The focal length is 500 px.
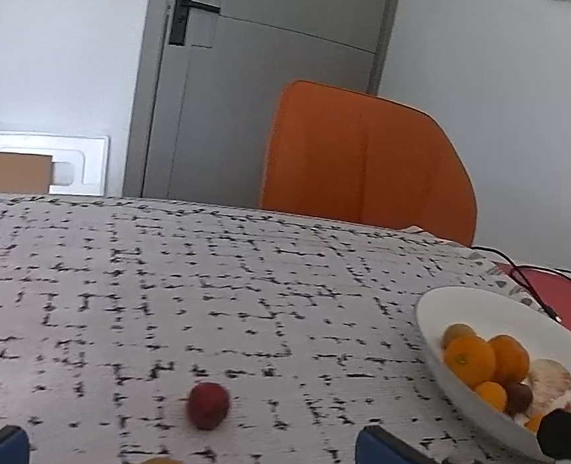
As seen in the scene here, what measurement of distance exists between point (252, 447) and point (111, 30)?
1607mm

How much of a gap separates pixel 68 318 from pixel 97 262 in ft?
0.301

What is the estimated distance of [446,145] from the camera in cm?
97.2

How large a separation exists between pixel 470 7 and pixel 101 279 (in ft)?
4.860

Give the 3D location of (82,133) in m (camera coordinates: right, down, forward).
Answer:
(-0.692, -0.365, 1.614)

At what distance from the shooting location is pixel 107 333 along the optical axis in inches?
11.19

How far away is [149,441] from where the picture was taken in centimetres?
22.1

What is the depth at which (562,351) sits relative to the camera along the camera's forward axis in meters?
0.389

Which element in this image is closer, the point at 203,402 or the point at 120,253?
the point at 203,402

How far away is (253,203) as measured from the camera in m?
1.911

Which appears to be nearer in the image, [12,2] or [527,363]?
[527,363]

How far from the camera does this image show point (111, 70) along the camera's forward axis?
1566mm

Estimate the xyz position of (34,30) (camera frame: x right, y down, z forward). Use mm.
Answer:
(-801, -716, 1423)

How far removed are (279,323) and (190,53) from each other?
1480 millimetres

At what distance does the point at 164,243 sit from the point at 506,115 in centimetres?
115.3

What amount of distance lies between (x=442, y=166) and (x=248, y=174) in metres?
1.013

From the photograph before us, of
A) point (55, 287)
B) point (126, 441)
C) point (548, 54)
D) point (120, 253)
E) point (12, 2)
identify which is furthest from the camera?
point (12, 2)

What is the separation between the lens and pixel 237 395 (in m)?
0.271

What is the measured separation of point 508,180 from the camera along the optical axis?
1251 mm

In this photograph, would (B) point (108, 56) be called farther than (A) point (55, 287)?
Yes

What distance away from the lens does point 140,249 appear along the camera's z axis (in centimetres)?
41.2

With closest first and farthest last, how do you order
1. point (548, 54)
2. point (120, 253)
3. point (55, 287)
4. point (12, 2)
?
point (55, 287), point (120, 253), point (548, 54), point (12, 2)

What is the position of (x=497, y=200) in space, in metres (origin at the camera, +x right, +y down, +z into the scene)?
(0.588, -0.104, 1.281)
